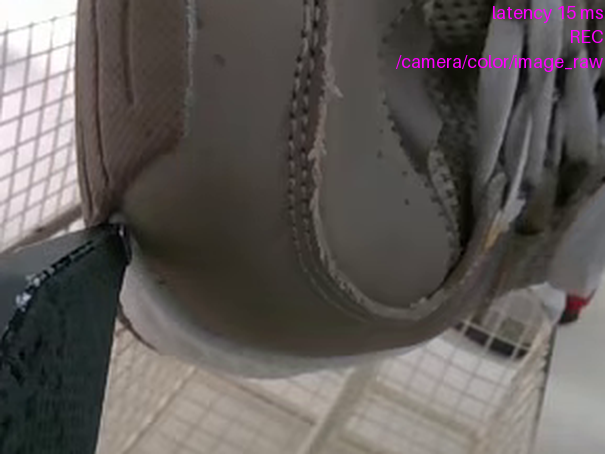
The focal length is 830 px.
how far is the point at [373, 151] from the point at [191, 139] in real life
Looks like 0.022 meters.
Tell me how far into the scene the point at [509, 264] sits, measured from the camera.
That's 0.131 meters.
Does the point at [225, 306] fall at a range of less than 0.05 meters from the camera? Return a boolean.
false
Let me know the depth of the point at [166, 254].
Depth: 0.099 meters.
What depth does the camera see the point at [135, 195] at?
About 0.097 meters from the camera.
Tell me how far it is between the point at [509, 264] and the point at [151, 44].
I'd say 0.070 meters.
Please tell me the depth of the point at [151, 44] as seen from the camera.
0.090 meters.
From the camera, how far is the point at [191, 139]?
About 0.091 meters from the camera.
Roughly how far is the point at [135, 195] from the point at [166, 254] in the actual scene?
About 0.008 meters apart.
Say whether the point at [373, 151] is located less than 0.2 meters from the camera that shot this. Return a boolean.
true
